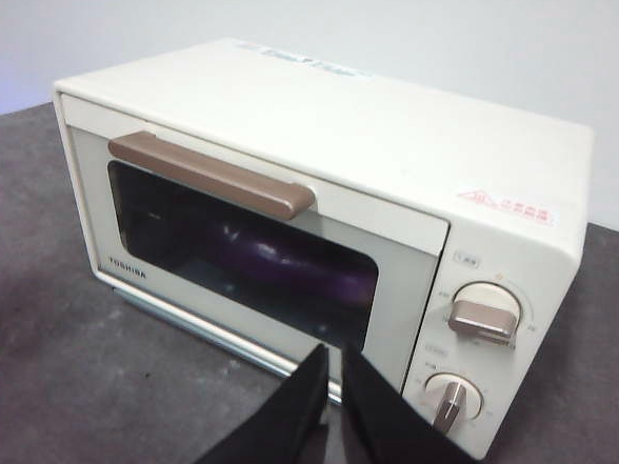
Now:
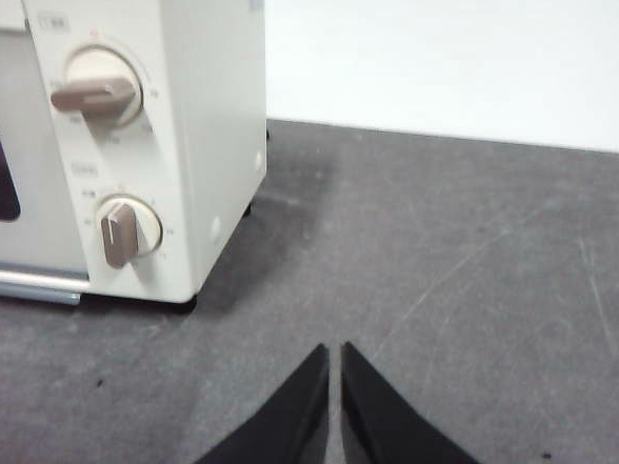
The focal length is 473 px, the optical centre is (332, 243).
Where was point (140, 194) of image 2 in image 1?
[477, 382]
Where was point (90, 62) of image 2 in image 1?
[483, 292]
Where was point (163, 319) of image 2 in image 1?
hidden
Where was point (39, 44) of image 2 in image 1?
[444, 268]
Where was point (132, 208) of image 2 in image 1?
[465, 389]
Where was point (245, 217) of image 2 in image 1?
hidden
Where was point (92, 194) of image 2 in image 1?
[433, 366]
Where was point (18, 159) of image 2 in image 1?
[380, 323]
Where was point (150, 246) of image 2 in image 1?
[466, 417]
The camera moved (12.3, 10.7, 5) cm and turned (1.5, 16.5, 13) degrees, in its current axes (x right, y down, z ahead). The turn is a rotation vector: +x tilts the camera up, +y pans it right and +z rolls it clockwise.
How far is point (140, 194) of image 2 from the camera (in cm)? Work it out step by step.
In image 1: (477, 382)
Lens distortion: small
Corrected for the turn = (477, 382) rotated by (-1.5, -16.5, -13) degrees = (365, 368)
Shift in x = 365 - 140 = 225 px
Pixels from centre = 365 - 332 = 33 px
Depth = (focal length * move right - pixels from centre * move ahead) / shift = (473 * 12.3 - 33 * 5) / 225 = (5817.9 - 165) / 225 = 5652.9 / 225 = 25.1 cm
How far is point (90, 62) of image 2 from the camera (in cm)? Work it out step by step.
In image 1: (483, 292)
Lens distortion: small
Corrected for the turn = (483, 292) rotated by (-1.5, -16.5, -13) degrees = (351, 283)
Shift in x = 351 - 90 = 261 px
Pixels from centre = 351 - 332 = 19 px
Depth = (focal length * move right - pixels from centre * move ahead) / shift = (473 * 12.3 - 19 * 5) / 261 = (5817.9 - 95) / 261 = 5722.9 / 261 = 21.9 cm
